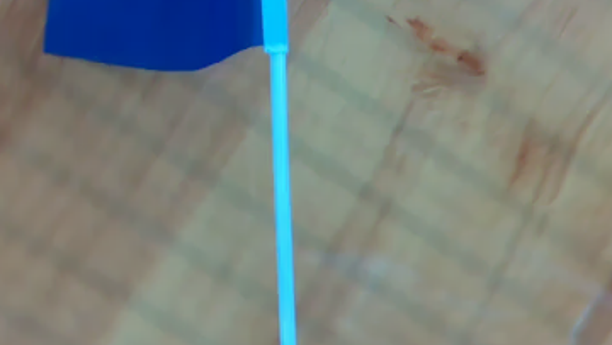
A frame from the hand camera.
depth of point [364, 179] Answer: 16.6 inches
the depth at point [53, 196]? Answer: 15.9 inches
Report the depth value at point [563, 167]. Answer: 17.1 inches
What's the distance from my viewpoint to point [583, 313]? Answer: 17.6 inches
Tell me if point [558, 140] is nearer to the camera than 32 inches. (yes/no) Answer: yes
